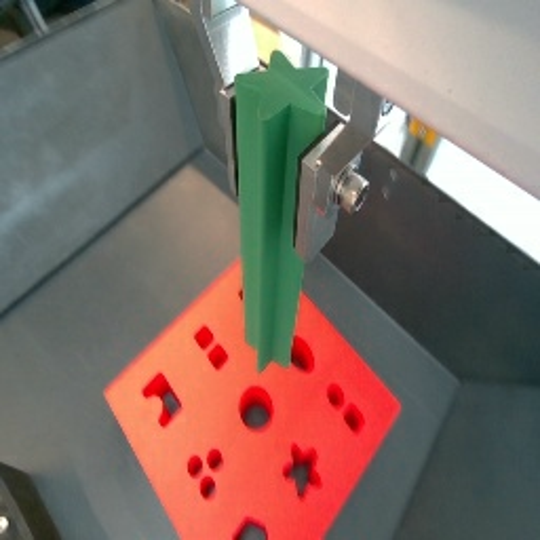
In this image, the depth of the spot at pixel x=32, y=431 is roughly 382 mm.
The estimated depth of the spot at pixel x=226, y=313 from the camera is 399 mm.
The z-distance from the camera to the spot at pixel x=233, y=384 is 362 mm.
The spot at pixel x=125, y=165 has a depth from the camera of 519 mm.
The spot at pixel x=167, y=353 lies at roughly 375 mm from the camera.
